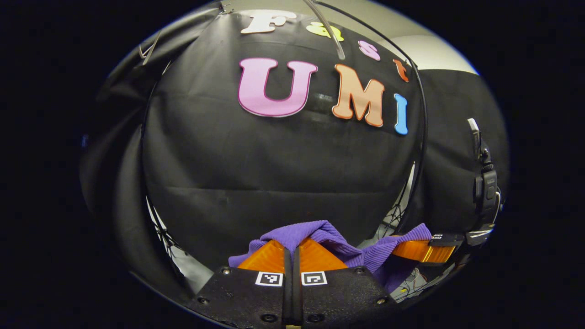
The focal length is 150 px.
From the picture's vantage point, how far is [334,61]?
0.455 m

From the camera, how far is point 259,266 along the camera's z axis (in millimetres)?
79

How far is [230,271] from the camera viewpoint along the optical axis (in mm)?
62

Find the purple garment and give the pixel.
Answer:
[329,237]

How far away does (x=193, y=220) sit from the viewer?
1.368ft

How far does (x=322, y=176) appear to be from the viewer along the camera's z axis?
555mm

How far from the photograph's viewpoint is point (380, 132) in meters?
0.603

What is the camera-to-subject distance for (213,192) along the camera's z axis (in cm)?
43.9

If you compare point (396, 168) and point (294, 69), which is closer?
point (294, 69)

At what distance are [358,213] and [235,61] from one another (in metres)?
0.938

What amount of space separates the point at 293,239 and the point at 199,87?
21.32 inches

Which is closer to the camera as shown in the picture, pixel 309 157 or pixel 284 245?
pixel 284 245

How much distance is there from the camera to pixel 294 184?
0.528 metres

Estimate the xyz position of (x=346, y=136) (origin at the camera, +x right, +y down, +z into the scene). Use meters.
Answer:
(0.224, -0.142, 0.559)

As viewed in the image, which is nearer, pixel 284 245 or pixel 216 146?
pixel 284 245

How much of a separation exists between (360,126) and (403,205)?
0.880 metres

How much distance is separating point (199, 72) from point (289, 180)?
572 millimetres

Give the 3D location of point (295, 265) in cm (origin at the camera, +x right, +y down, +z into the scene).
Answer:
(0.2, 8.0, 8.2)
